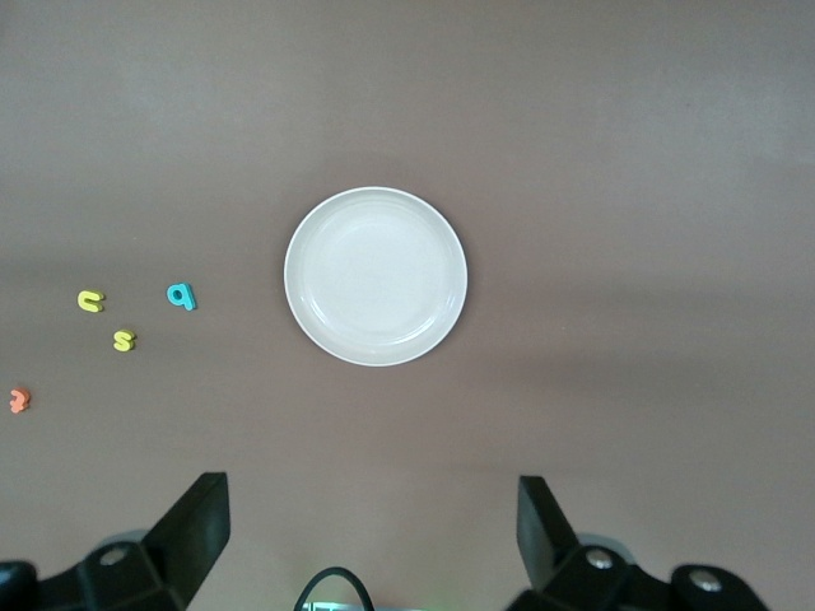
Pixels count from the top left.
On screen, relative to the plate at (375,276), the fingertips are lower.
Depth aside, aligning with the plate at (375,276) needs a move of 25 millimeters to the left and 48 millimeters up.
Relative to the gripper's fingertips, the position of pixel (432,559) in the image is lower.
